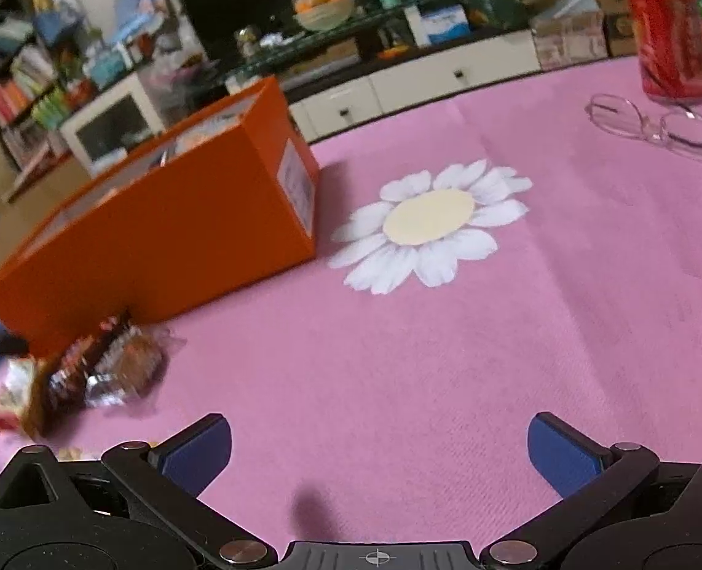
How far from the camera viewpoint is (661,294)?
167 mm

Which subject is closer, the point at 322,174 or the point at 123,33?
the point at 322,174

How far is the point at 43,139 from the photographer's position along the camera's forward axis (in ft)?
6.105

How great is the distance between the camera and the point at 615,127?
11.47 inches

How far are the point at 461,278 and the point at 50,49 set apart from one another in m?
2.325

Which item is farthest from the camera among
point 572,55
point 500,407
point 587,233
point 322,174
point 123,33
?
point 123,33

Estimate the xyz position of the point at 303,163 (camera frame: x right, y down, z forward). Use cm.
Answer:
(-3.9, -9.9, 36.3)

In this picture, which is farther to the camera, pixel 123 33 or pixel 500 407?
pixel 123 33

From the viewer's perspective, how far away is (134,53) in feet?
5.009

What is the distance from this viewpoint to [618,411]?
138 mm

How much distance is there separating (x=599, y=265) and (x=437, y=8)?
1.429 m

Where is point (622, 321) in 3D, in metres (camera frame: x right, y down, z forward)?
(0.112, 0.014, 0.166)

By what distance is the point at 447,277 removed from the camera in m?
0.235

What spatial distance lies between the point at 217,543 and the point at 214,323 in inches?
9.63

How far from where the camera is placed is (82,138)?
1674mm

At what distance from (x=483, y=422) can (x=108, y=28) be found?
2.429m

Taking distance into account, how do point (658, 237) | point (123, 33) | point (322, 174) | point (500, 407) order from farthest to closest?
point (123, 33) → point (322, 174) → point (658, 237) → point (500, 407)

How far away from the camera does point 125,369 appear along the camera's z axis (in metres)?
0.254

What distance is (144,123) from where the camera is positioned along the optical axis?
65.42 inches

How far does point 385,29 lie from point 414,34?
118 millimetres

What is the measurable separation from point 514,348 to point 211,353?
6.92 inches

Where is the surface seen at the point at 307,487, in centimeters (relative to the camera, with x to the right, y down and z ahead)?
(-1.8, 7.9, 16.8)

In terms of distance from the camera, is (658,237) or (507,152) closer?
(658,237)
